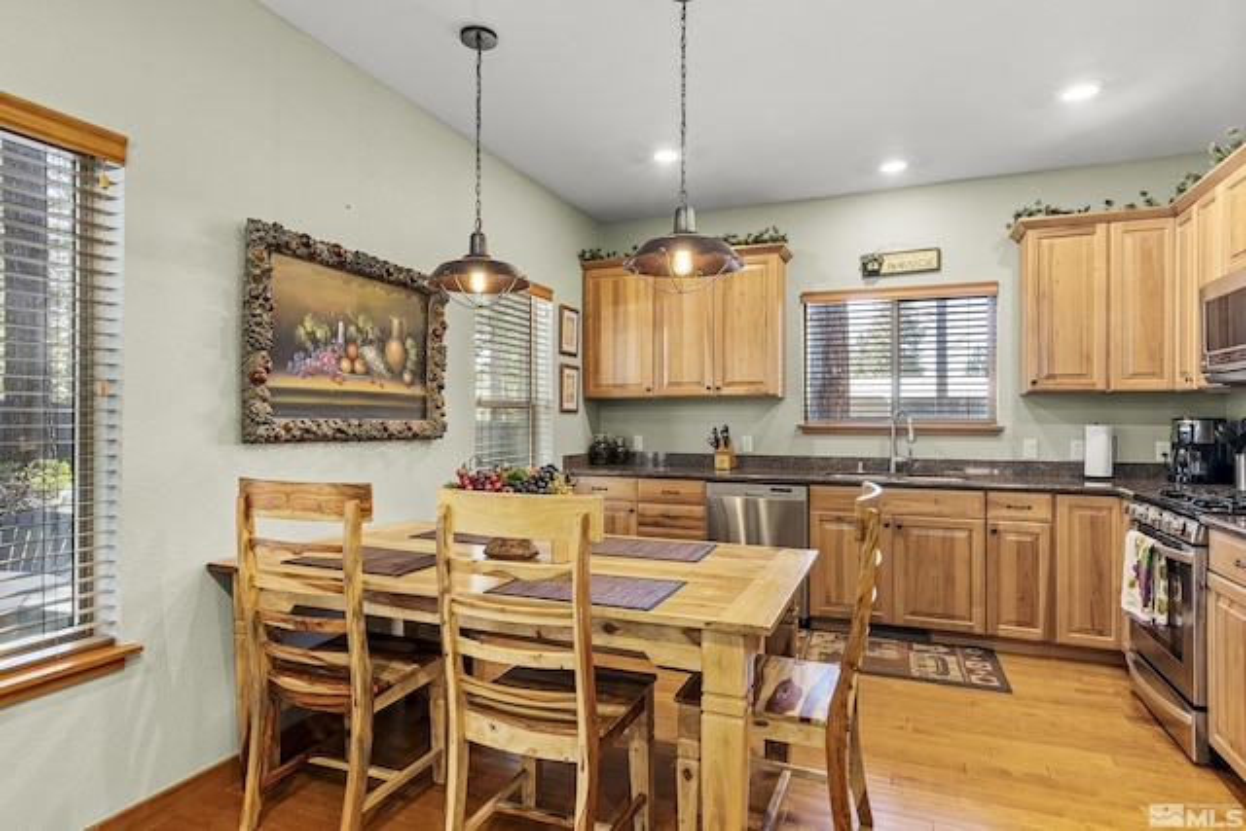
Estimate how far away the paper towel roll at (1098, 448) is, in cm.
399.6
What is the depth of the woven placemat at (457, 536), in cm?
276.8
